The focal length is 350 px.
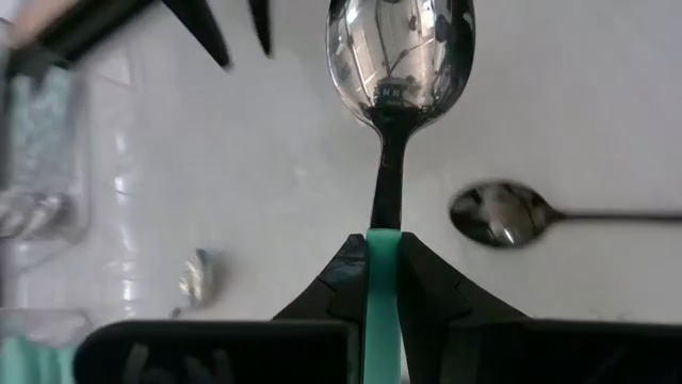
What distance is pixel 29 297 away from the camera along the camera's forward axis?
361 mm

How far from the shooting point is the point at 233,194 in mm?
286

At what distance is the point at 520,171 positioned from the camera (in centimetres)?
20.4

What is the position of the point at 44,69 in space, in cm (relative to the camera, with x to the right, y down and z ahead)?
(-36.4, -15.2, 41.5)

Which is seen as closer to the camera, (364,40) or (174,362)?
(174,362)

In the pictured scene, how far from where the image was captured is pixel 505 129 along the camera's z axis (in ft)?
0.697

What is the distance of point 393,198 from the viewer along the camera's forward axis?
0.280 ft

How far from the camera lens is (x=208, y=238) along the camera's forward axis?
0.287m

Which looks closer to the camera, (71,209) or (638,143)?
(638,143)

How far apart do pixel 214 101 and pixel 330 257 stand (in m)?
0.188

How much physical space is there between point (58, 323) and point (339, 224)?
30.7cm

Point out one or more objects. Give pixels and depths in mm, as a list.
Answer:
- teal handle (380, 271): 83 mm

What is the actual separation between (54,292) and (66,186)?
0.374 ft

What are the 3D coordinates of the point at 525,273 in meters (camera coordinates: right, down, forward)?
(0.102, 0.044, 0.192)

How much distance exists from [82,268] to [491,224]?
0.378 meters

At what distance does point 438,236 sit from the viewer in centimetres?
21.5

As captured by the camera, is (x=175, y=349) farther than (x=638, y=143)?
No

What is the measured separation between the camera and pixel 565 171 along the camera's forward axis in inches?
7.67
